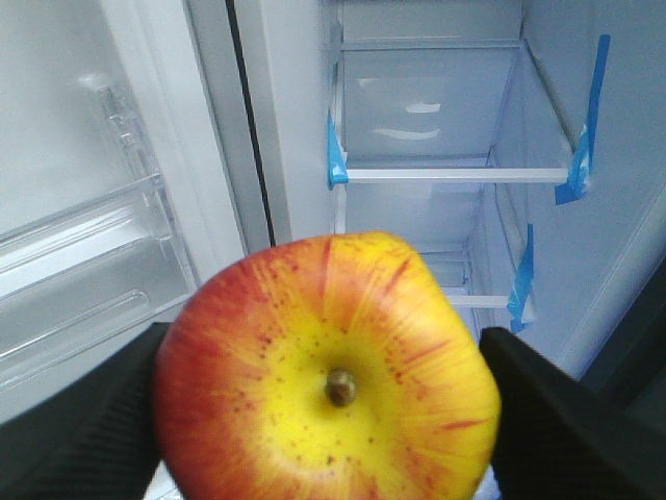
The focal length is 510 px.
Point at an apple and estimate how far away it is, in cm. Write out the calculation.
Pixel: (327, 365)
Edge pixels: (156, 366), (486, 366)
Size in the image = 486 - 156 = 330 px
Real size ≈ 6.0 cm
Depth = focal length · real size / size in the image = 510 · 6.0 / 330 = 9.3 cm
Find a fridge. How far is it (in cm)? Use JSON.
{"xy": [417, 103], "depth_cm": 90.7}
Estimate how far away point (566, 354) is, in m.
0.645
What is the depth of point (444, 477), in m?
0.087
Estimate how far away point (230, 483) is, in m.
0.085
